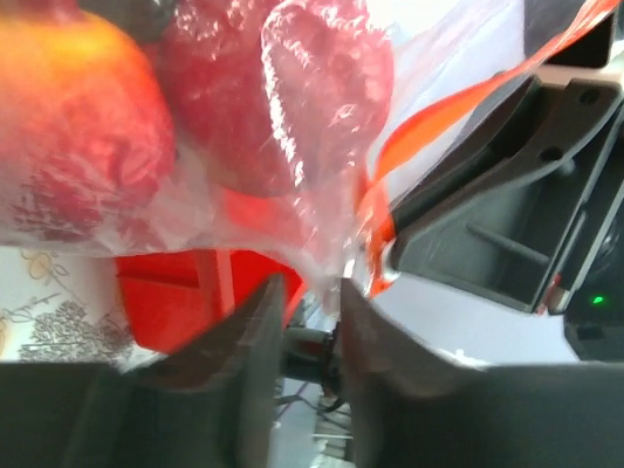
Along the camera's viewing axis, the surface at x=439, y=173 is 7.0in out.
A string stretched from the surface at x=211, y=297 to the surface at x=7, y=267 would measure 3.5in.
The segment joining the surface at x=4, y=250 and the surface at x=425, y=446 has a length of 8.6in.
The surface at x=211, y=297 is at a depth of 9.0in.
